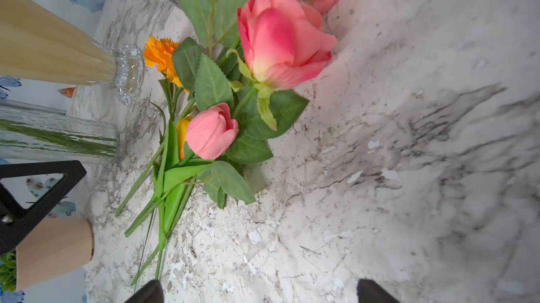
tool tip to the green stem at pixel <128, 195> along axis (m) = 0.231
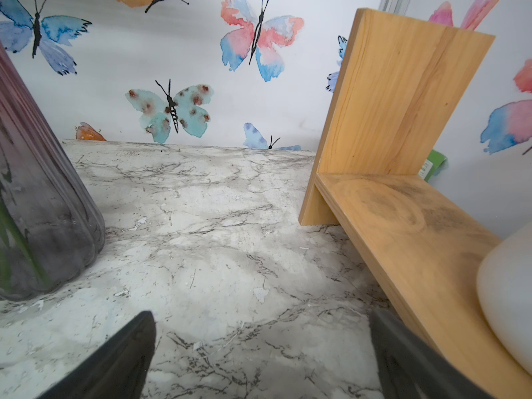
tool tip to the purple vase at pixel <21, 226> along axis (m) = 0.070
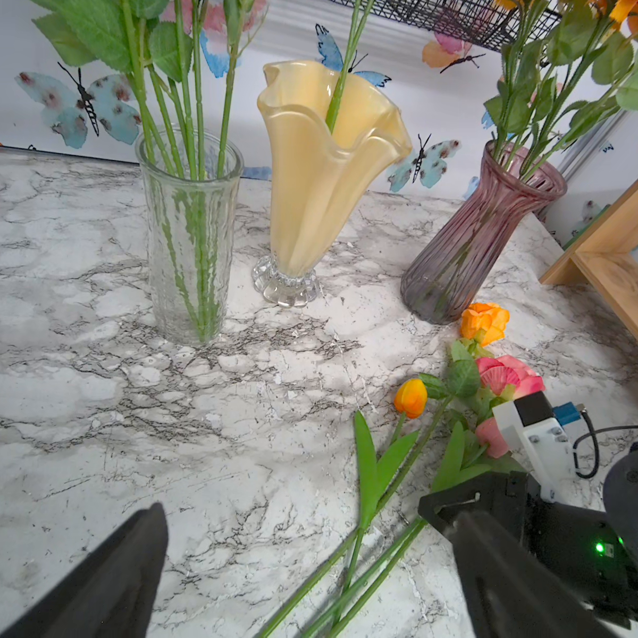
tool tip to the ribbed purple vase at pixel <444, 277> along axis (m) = 0.381
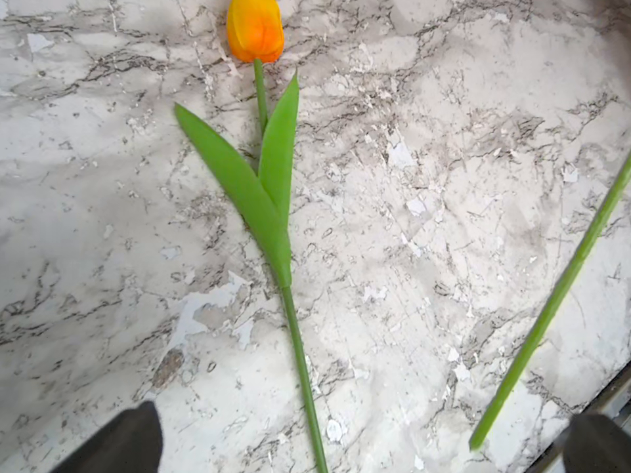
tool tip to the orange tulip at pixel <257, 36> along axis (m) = 0.201
